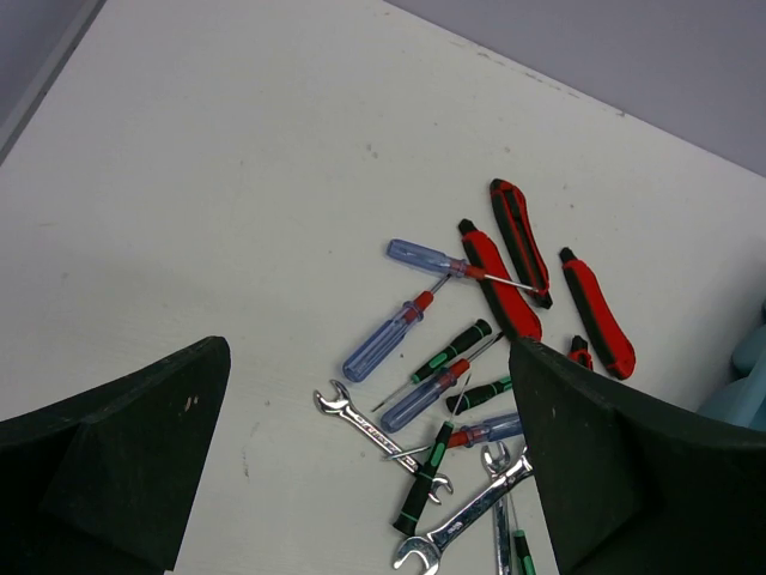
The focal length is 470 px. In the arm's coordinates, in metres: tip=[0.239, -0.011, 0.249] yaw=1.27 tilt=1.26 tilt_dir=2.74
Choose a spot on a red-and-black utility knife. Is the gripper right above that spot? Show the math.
Red-and-black utility knife: pixel (613, 347)
Going straight down, the gripper lands at: (278, 421)
Gap right in the picture ~ 0.346 m
Gap up in the picture ~ 0.084 m
Picture right, in the arm's axes = (cos(yaw), sin(yaw)) = (cos(1.27), sin(1.27)) = (0.296, 0.955)
Picture up, in the arm's axes = (-sin(yaw), cos(yaw)) = (-0.955, 0.296)
Move = gap right * picture right + gap up * picture up = 0.346 * (0.296, 0.955) + 0.084 * (-0.955, 0.296) = (0.022, 0.355) m
Goal = tip + move = (0.239, -0.011) + (0.022, 0.355) = (0.261, 0.344) m
Distance to move = sqrt(0.022**2 + 0.355**2) = 0.356 m
Lined up (within 0.02 m)? 0.356 >= 0.02, so no
